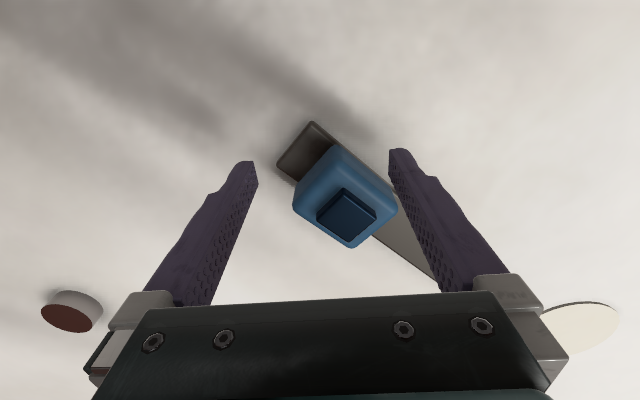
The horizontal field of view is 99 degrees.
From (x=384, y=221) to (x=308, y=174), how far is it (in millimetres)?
62

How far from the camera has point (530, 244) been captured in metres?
0.256

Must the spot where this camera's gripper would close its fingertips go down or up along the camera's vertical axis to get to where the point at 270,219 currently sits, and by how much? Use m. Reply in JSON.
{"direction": "down", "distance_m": 0.038}

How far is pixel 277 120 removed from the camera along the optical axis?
0.198 metres

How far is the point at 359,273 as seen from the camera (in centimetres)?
28.1

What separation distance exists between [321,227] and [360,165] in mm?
51

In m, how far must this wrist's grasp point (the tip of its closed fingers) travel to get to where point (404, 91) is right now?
0.081

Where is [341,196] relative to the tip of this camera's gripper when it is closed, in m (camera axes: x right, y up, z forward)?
(0.012, -0.018, -0.001)

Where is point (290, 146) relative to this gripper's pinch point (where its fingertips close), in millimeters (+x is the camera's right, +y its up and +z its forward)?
(-23, 19, 33)

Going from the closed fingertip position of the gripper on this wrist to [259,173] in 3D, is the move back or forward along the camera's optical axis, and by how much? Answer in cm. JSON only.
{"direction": "forward", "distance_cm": 5.5}

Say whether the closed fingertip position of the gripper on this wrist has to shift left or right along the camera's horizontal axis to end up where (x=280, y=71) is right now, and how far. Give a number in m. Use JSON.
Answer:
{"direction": "left", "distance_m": 0.027}

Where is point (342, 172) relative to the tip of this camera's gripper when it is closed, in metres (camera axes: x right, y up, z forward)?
(0.013, -0.003, 0.000)

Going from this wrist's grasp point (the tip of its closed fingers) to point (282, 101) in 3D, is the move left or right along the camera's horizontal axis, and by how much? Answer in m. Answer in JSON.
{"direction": "left", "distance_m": 0.027}

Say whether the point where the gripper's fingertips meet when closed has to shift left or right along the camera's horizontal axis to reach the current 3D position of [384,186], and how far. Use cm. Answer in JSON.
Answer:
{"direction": "right", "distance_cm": 4.5}

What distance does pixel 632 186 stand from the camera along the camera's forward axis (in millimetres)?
222

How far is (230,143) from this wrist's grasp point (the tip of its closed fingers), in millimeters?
84

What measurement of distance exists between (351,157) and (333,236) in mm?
57

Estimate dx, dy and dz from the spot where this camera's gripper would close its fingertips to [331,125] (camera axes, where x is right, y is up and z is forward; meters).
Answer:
(0.007, 0.034, 0.032)

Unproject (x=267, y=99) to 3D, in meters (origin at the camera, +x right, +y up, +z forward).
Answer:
(-0.037, 0.070, 0.191)

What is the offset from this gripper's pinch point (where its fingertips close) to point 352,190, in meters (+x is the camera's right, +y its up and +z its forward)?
(0.020, -0.014, 0.007)
